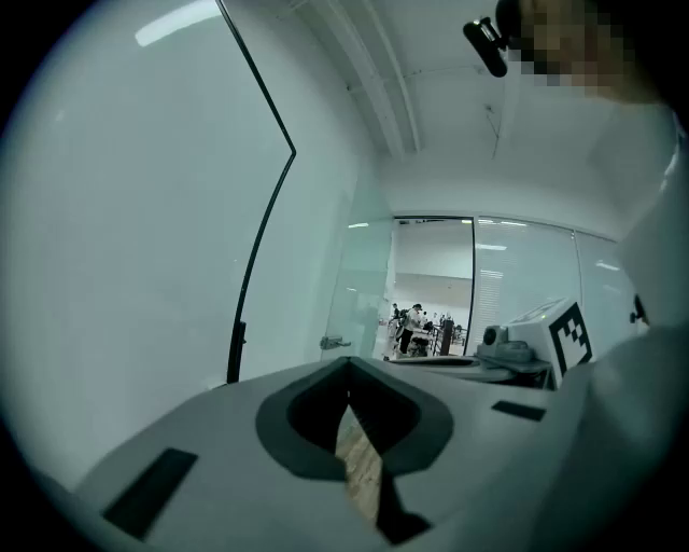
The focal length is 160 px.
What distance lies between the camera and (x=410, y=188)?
1712mm

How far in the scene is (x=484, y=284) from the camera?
1.18m

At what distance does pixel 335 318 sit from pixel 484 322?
1298 mm

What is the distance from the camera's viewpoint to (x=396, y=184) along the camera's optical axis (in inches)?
70.34

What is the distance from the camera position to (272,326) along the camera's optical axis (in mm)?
830

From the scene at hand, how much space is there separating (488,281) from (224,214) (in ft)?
6.22

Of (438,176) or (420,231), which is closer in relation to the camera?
(438,176)

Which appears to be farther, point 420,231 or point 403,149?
point 420,231

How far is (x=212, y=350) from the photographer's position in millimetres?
550

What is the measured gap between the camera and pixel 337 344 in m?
0.92

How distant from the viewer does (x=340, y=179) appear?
49.56 inches

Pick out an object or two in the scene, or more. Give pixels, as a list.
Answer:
- board (129, 216)

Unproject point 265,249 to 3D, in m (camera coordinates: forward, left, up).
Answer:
(0.758, 0.399, 0.131)

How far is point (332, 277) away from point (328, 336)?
0.53 metres

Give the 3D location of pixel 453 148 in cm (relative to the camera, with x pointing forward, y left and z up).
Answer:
(156.0, -141.5, 166.9)

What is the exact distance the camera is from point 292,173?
830 mm

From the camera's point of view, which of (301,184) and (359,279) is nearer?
(301,184)

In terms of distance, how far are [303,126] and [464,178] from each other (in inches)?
70.87
